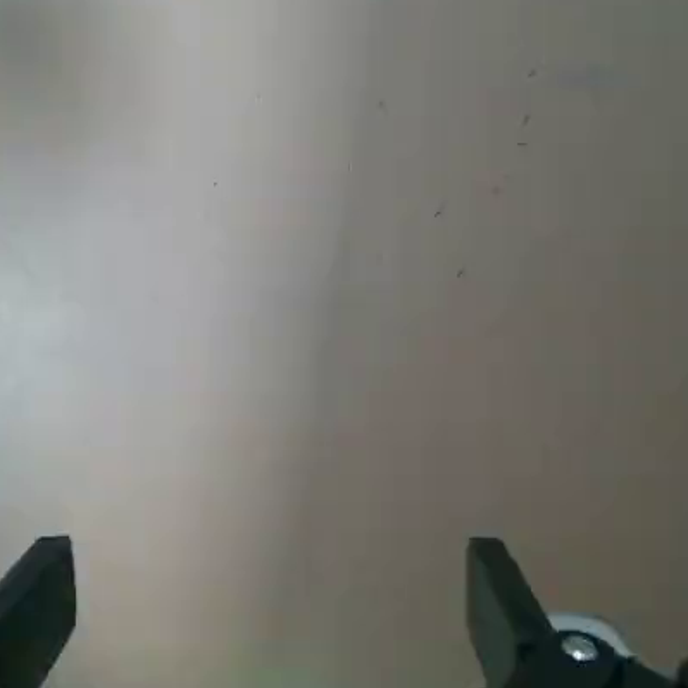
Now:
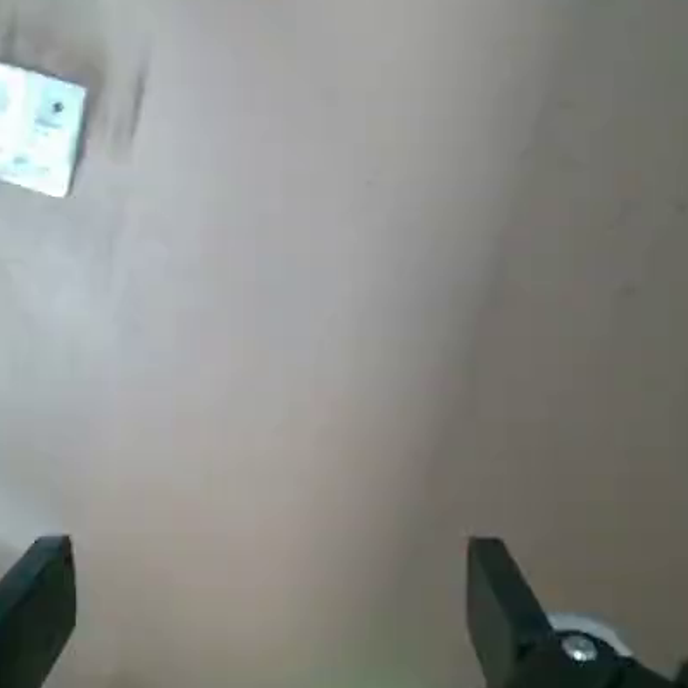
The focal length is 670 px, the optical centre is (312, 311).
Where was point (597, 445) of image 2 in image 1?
[453, 421]
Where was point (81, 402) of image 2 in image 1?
out of view
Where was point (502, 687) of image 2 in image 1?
on the gripper
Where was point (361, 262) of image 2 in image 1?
[211, 272]
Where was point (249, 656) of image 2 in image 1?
[153, 673]
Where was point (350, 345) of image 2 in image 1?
[212, 353]
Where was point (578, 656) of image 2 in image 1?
on the gripper
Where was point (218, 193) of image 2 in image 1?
[66, 218]
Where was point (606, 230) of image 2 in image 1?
[433, 218]
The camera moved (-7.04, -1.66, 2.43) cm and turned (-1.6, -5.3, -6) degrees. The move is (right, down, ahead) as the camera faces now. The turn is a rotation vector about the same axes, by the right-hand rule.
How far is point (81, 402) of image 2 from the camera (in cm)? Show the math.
Same point in image 1: out of view, so can't triangulate
Estimated depth ≈ 65.1 cm
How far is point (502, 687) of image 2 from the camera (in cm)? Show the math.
Same point in image 1: it moves with the camera, so can't triangulate
Estimated depth ≈ 8.0 cm
